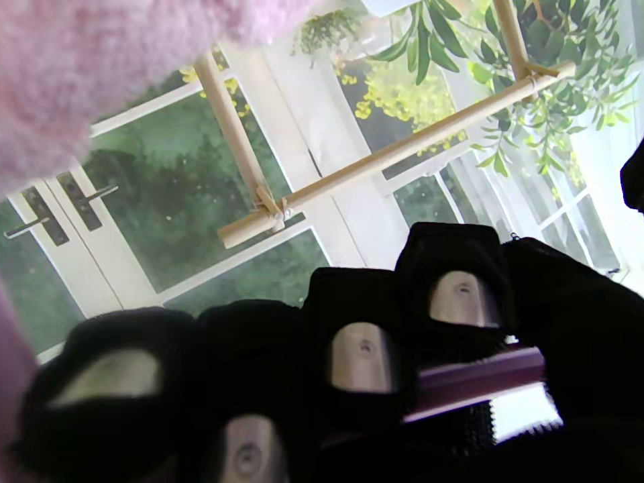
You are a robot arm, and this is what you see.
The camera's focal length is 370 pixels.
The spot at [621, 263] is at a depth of 0.680 m.
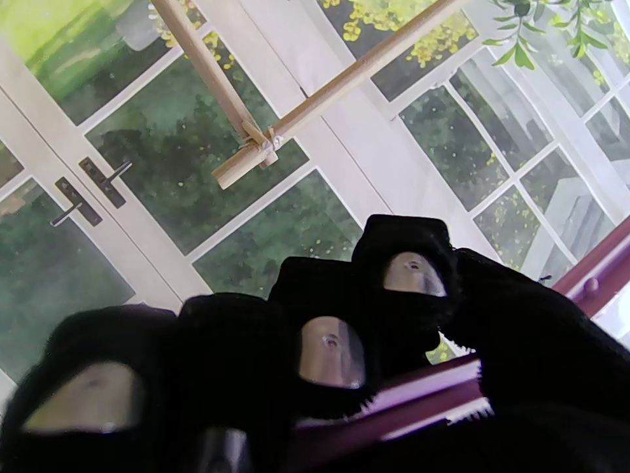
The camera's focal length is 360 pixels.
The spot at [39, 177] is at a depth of 0.440 m.
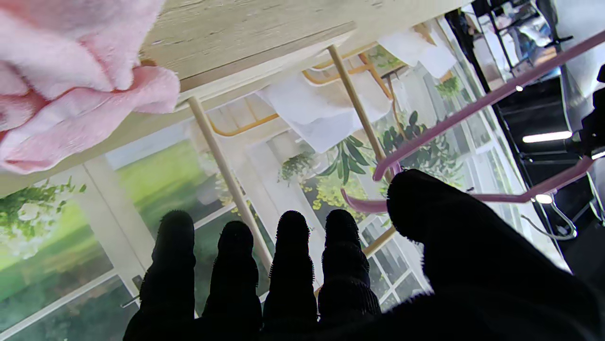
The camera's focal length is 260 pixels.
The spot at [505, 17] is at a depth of 3.304 m.
